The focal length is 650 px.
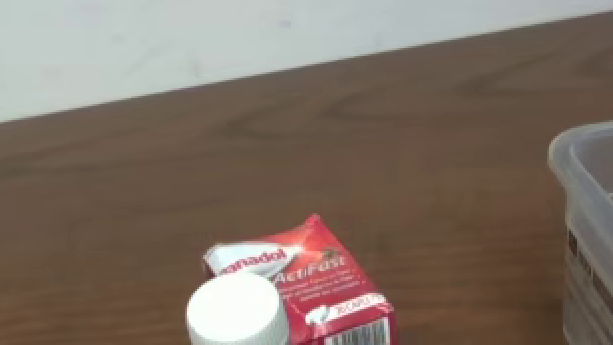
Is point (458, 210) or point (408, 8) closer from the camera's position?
point (458, 210)

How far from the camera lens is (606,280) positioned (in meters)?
0.233

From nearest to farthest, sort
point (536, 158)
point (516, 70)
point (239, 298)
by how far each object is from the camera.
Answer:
point (239, 298), point (536, 158), point (516, 70)

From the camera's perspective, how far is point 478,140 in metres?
0.468

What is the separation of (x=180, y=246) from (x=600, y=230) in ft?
0.838

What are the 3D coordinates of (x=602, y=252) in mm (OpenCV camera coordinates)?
(99, 27, 230)

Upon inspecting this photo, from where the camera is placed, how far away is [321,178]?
455 millimetres

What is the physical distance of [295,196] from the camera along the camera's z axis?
43.9 centimetres

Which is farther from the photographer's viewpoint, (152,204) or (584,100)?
(584,100)

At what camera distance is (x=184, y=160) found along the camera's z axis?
0.500 m

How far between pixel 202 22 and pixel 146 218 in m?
0.220

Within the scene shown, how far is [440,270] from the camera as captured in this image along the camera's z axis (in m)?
0.361

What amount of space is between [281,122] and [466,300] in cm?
24.3

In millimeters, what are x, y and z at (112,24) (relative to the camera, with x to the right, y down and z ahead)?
(-176, -133, 574)

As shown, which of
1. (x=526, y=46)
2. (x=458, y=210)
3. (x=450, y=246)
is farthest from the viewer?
(x=526, y=46)

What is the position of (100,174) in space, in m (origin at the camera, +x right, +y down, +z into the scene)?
(-0.164, 0.002, 0.499)

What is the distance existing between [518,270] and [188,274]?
185 mm

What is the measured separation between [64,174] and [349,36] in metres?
0.282

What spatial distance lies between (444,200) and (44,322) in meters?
0.253

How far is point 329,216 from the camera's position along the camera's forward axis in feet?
1.359

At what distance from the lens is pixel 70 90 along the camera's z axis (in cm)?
60.3

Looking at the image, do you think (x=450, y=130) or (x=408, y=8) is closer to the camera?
(x=450, y=130)

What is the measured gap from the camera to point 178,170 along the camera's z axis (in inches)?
19.23
